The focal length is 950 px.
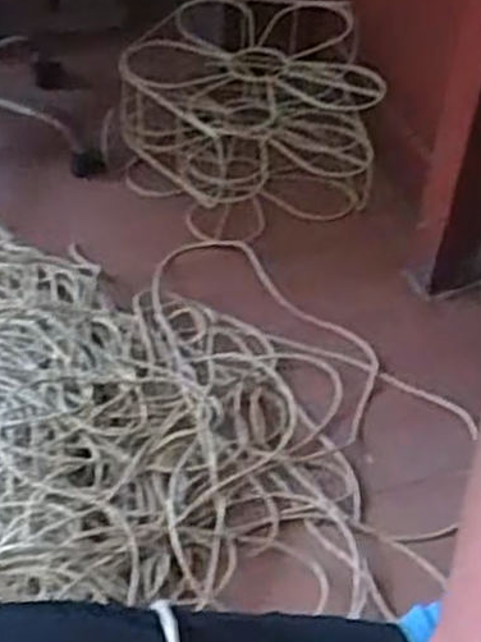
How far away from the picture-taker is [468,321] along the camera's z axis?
1.267 metres

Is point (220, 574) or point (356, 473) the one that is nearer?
point (220, 574)

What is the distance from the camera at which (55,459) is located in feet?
3.226

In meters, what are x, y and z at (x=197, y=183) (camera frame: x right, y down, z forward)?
(-0.060, -0.187, 1.308)

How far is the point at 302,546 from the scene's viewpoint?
3.253ft

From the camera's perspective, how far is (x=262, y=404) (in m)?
1.121

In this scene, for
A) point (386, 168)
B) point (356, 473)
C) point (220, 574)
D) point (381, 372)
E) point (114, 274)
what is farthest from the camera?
point (386, 168)

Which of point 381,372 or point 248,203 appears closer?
point 381,372

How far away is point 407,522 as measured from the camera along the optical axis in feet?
3.363

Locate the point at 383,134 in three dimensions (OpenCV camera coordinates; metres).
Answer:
(0.211, -0.276, 1.459)

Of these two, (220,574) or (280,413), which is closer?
(220,574)

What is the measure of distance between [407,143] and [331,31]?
0.709 ft

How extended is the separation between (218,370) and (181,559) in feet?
0.922

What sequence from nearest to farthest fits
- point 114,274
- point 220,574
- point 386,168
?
point 220,574 → point 114,274 → point 386,168

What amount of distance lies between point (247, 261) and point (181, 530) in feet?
1.548

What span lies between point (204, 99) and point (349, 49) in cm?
22.2

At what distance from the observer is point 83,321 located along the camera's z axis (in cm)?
116.7

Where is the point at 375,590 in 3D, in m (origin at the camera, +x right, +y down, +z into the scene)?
(0.137, 0.275, 0.967)

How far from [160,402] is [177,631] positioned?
0.651 meters

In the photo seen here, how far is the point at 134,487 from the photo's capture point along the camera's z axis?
0.983 meters

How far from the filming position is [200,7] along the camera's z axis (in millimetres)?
1398

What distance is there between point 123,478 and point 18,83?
88.5cm

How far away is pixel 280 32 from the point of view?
1.377 m
